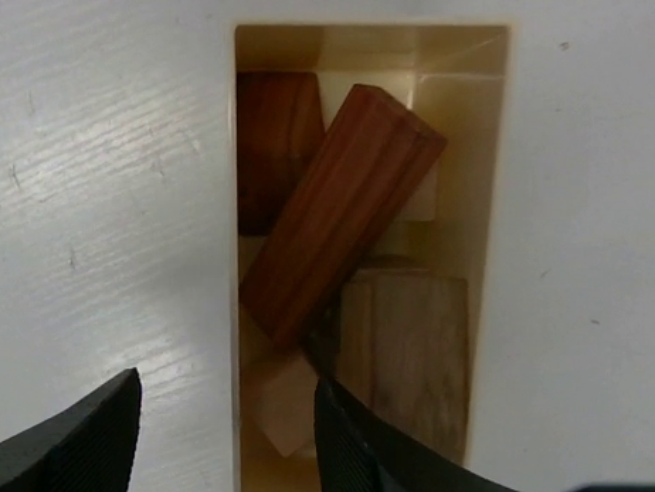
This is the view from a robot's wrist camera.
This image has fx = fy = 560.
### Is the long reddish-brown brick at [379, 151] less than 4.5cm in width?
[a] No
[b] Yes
b

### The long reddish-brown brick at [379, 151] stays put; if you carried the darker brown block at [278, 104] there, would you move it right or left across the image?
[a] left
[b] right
b

